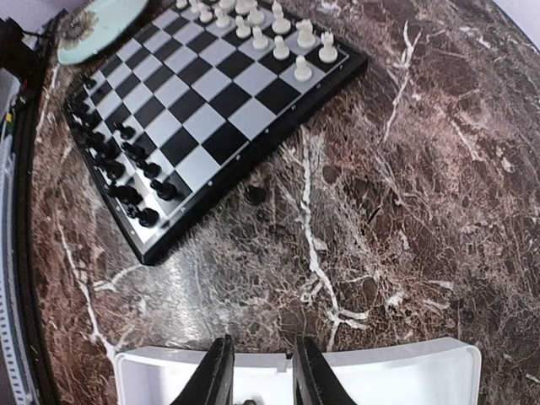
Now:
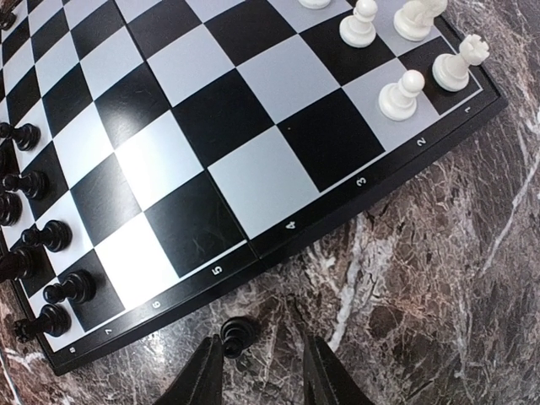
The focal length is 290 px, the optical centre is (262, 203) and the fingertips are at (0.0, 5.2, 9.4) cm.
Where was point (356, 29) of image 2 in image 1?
[279, 51]
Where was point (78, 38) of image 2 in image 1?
[148, 84]
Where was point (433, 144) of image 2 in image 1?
[325, 85]
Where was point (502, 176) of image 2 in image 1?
[380, 93]
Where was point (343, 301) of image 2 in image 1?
[305, 167]
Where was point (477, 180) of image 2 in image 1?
[364, 98]
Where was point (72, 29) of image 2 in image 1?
[144, 81]
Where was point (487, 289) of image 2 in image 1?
[392, 148]
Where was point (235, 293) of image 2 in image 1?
[249, 176]
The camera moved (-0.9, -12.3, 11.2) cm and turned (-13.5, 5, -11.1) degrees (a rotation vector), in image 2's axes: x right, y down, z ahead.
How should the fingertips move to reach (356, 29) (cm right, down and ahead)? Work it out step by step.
Same point in image 1: (279, 51)
Lens distortion: too large to triangulate
Estimated depth ≈ 10.1 cm
Right of the camera ≈ 3.9 cm
Down from the camera ≈ -7.2 cm
From the fingertips = (right, down, depth) - fingertips = (3.9, -7.2, 10.1) - (0.0, 5.2, 9.4) = (3.9, -12.4, 0.7) cm
Between the fingers? no
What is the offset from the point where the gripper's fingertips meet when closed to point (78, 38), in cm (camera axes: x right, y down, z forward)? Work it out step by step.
Same point in image 1: (148, 84)
Lens distortion: too large to triangulate
Estimated depth ≈ 12.4 cm
Right of the camera ≈ -10.6 cm
Down from the camera ≈ -9.4 cm
From the fingertips = (right, down, depth) - fingertips = (-10.6, -9.4, 12.4) - (0.0, 5.2, 9.4) = (-10.6, -14.6, 3.0) cm
Between the fingers? no
